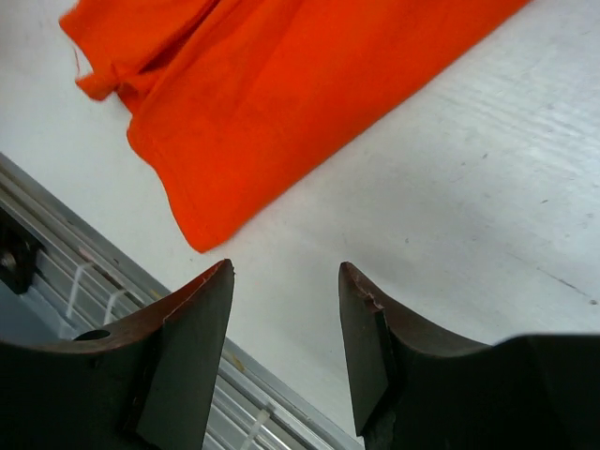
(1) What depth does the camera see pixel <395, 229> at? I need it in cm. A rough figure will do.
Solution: 21 cm
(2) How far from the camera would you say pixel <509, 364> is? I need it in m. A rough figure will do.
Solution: 0.03 m
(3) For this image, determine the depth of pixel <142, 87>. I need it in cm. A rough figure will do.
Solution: 25 cm
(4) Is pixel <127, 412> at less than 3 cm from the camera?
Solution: No
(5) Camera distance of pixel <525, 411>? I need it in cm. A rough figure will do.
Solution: 3 cm
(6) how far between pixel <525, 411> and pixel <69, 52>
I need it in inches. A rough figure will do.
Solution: 15 in
